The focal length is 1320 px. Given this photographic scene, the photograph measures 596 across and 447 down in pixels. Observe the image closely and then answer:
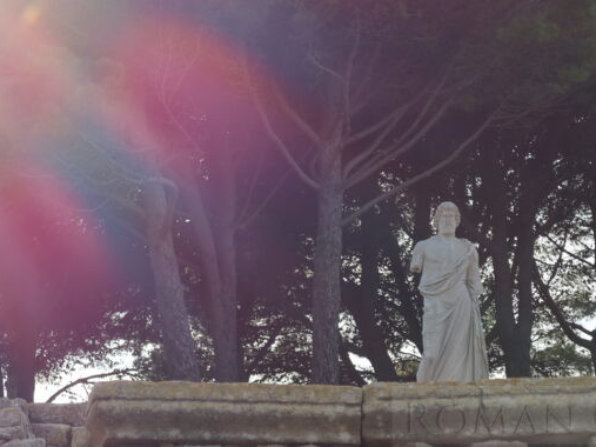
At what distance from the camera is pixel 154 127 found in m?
15.8

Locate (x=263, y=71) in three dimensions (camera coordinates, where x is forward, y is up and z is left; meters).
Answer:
(16.16, 1.87, 0.42)

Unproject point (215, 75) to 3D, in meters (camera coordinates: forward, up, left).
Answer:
(15.93, 1.78, 1.00)

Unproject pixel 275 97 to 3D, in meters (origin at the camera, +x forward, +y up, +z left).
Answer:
(16.63, 1.60, 0.28)

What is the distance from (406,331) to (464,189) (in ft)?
7.75

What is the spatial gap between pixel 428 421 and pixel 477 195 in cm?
1565

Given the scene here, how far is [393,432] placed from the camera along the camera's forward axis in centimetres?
415

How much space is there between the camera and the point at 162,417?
4.10 metres

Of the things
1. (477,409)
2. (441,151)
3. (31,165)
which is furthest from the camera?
(441,151)

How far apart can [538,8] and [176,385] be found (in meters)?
11.7

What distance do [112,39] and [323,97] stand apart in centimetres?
321

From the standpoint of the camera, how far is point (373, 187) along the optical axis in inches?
750

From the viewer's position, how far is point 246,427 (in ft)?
13.5

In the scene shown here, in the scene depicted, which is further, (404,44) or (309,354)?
(309,354)

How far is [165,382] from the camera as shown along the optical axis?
4.25 metres

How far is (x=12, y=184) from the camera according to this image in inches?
600

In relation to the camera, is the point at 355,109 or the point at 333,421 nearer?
the point at 333,421

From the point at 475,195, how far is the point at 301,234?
2750 mm

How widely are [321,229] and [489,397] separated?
1220cm

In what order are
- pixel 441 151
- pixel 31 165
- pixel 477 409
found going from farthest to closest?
pixel 441 151
pixel 31 165
pixel 477 409

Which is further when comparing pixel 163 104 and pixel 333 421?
pixel 163 104

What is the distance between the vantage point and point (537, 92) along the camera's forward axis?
1605 centimetres

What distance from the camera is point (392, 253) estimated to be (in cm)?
1985
